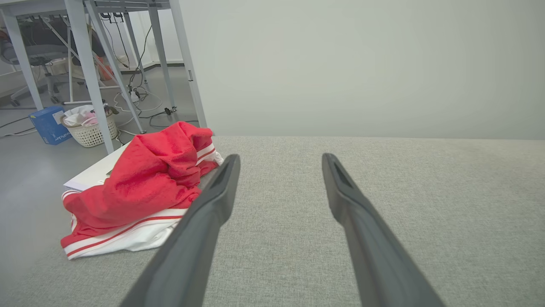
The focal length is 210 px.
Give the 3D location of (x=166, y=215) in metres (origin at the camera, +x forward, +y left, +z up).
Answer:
(0.255, 0.130, -0.085)

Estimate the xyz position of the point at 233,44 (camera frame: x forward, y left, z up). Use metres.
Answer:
(0.588, 0.109, 0.290)

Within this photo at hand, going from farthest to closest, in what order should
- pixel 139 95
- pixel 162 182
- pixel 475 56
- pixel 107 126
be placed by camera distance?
pixel 139 95 → pixel 107 126 → pixel 475 56 → pixel 162 182

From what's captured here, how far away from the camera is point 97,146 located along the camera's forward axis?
46.30 inches

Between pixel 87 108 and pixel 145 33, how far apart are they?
1.843m

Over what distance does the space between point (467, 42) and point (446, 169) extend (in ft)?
1.281

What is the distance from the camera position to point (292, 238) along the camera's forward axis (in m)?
0.250

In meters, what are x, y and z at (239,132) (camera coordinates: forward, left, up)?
(0.754, 0.118, 0.052)

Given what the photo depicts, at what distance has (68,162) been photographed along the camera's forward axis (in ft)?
3.485

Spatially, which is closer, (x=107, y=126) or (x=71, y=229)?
(x=71, y=229)

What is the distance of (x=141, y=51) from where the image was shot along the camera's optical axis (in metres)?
2.547

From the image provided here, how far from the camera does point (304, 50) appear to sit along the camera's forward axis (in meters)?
0.568

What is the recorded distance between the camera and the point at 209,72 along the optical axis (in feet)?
2.117

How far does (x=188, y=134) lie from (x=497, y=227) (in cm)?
41.5

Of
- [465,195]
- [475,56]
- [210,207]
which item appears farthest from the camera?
[475,56]

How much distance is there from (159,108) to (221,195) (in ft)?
6.065

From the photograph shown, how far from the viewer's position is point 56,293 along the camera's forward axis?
21.0 cm

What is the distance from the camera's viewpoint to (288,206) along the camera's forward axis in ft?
0.952

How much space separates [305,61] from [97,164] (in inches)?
31.27

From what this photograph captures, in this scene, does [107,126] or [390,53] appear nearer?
[390,53]

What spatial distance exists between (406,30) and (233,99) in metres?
0.512

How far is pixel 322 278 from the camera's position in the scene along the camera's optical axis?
0.213 meters

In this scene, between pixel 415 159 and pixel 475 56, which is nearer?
pixel 415 159
